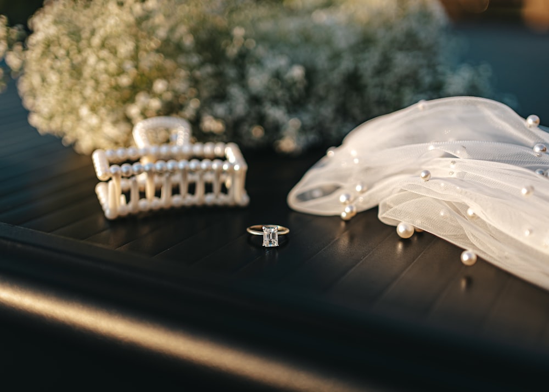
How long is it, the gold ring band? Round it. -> 2 cm
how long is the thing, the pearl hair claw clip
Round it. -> 8 cm
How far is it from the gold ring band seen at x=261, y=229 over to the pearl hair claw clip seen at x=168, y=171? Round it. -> 6 cm
